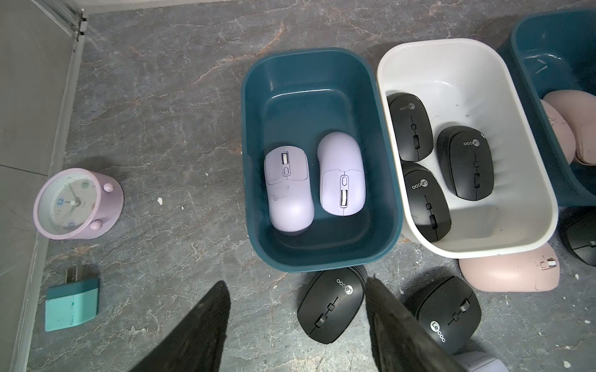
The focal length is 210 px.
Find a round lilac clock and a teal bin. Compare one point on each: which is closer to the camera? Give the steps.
Round lilac clock: pixel (79, 202), depth ≈ 26.8 cm
Teal bin: pixel (309, 93), depth ≈ 31.9 cm
Comparison: 26.8 < 31.9
Closer: round lilac clock
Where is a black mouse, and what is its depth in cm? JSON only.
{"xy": [334, 297], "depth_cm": 23.4}
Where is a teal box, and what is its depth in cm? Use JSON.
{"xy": [71, 300], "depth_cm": 24.0}
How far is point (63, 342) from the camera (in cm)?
25.4
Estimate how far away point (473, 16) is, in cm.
35.8
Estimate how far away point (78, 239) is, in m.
0.282
